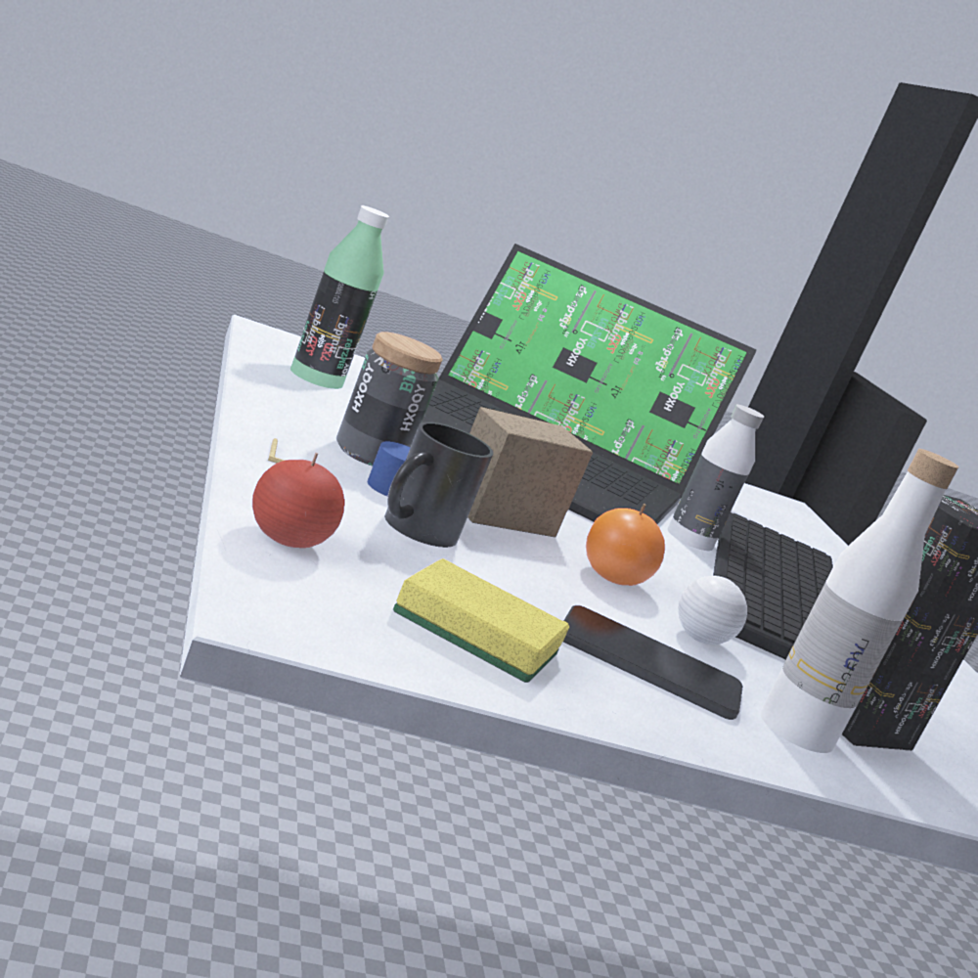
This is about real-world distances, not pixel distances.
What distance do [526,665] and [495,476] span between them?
0.920 feet

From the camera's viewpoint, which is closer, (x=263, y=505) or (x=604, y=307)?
(x=263, y=505)

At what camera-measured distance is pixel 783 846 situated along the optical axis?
2288mm

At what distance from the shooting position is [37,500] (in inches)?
96.23

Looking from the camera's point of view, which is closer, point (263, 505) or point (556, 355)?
point (263, 505)

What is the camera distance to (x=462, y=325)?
18.493ft

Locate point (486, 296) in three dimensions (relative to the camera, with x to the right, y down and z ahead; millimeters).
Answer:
(-3, -232, 1520)

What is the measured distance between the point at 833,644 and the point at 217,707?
1315 mm

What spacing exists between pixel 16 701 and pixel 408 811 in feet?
1.975

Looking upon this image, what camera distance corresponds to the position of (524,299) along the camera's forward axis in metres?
1.513

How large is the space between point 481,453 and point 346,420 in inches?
6.45

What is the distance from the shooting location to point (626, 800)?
2227 millimetres

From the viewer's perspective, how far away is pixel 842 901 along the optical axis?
2186 mm

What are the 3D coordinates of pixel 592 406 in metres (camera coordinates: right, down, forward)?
(0.120, -0.096, 1.468)

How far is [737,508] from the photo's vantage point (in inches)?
59.75

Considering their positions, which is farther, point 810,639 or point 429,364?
point 429,364

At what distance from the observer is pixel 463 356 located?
150.2 cm
